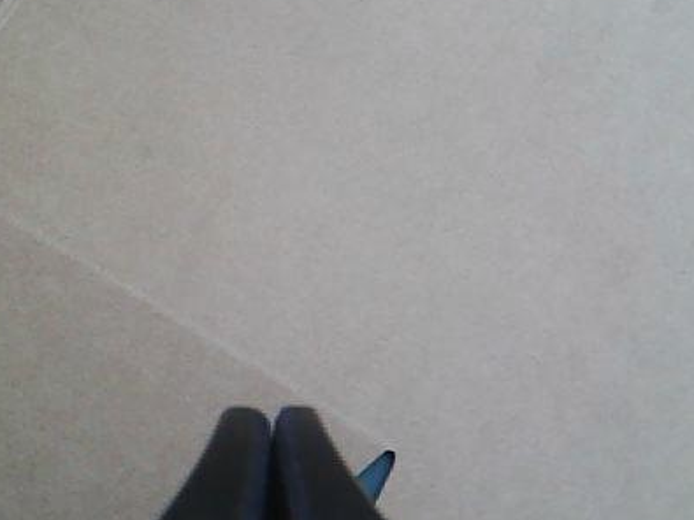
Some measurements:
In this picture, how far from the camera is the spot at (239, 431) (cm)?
10.9

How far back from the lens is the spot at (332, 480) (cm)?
9.8

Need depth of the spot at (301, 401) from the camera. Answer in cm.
22.6

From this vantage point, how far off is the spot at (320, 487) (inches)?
3.8

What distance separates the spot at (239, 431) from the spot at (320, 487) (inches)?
0.7

